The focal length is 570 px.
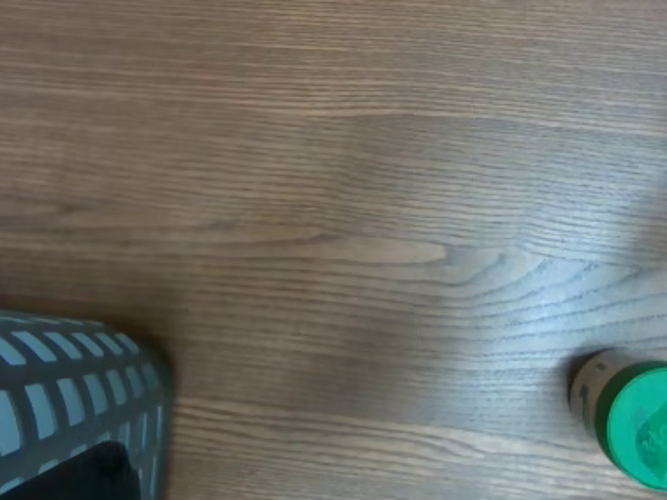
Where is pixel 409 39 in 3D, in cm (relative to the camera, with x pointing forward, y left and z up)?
(39.4, -5.3, 14.4)

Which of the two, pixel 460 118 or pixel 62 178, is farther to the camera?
pixel 62 178

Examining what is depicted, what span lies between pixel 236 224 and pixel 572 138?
0.236 m

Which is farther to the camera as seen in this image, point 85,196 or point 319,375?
point 85,196

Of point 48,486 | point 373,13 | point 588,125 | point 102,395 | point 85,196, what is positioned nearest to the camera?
point 48,486

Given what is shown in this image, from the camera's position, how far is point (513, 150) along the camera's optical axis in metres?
0.377

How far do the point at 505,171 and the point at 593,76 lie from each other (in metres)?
0.088

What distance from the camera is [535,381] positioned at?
364mm

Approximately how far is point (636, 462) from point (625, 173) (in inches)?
7.44

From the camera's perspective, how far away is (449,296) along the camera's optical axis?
1.241 feet

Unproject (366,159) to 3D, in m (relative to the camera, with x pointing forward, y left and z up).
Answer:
(0.394, -0.024, 0.062)

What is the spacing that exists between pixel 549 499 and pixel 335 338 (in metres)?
0.180

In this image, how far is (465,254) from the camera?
0.378 meters

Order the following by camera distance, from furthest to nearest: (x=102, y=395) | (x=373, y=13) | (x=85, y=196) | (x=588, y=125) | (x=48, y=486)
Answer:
(x=85, y=196), (x=373, y=13), (x=588, y=125), (x=102, y=395), (x=48, y=486)

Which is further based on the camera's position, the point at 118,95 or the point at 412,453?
the point at 118,95

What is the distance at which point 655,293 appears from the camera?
35.4cm

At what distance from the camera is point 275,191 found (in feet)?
1.327

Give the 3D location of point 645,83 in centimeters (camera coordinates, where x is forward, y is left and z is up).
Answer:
(36.3, -21.0, 11.3)

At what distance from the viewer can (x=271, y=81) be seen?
410 millimetres

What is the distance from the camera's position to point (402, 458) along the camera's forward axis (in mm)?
378

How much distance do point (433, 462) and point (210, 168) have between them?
0.829 feet

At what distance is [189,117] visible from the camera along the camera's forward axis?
1.375ft

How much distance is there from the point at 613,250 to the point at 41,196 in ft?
1.306
